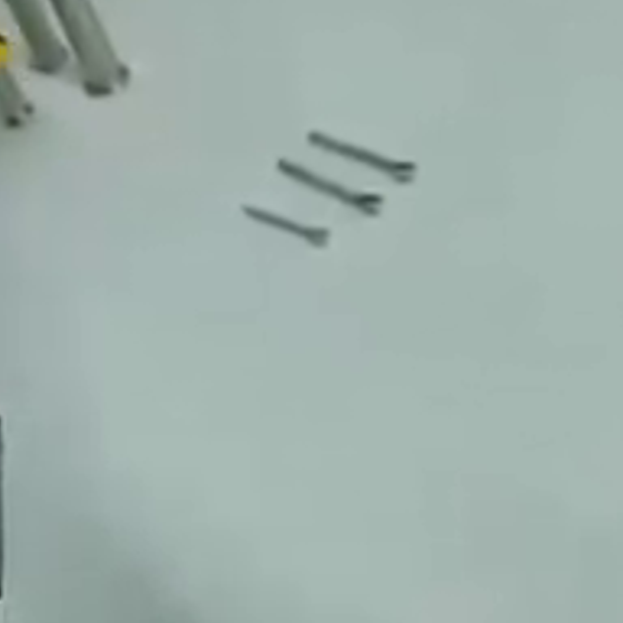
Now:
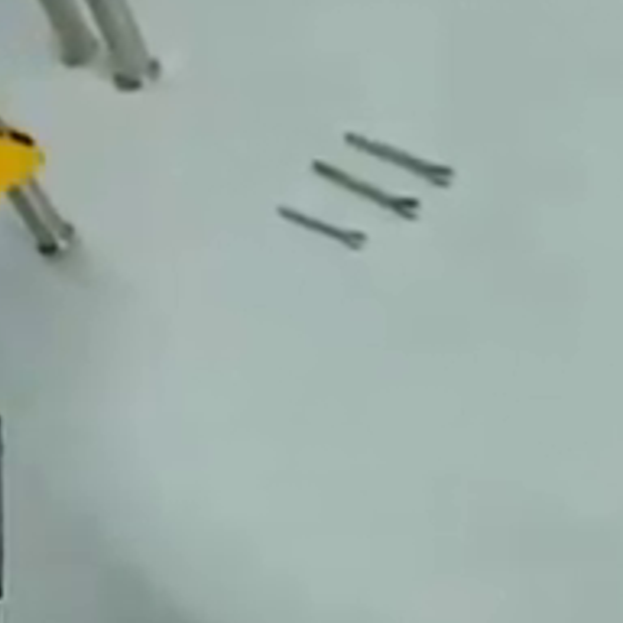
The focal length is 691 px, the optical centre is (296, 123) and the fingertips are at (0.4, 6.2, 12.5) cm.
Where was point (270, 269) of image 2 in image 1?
[240, 270]
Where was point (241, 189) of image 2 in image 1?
[209, 191]
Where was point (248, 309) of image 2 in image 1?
[216, 308]
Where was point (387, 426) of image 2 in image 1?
[354, 421]
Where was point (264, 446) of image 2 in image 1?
[234, 441]
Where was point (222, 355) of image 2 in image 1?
[192, 353]
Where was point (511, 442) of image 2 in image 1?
[477, 437]
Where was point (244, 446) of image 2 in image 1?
[216, 441]
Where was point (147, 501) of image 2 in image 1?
[124, 496]
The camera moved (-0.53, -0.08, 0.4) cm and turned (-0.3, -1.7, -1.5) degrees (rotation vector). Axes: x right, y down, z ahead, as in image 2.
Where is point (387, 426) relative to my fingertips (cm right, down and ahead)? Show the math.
Match in image 1: (354, 421)
Lens distortion: too large to triangulate
Estimated depth ≈ 18.4 cm
Right of the camera ≈ 2.6 cm
Down from the camera ≈ 8.7 cm
From the fingertips = (right, down, depth) − fingertips = (2.6, 8.7, 18.4) − (0.4, 6.2, 12.5) = (2.2, 2.5, 5.9) cm
Is that point where the fingertips would close? no
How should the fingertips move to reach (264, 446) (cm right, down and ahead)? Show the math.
Match in image 1: (234, 441)
Lens distortion: too large to triangulate
Estimated depth ≈ 18.8 cm
Right of the camera ≈ -1.0 cm
Down from the camera ≈ 9.5 cm
From the fingertips = (right, down, depth) − fingertips = (-1.0, 9.5, 18.8) − (0.4, 6.2, 12.5) = (-1.4, 3.3, 6.3) cm
Is that point where the fingertips would close? no
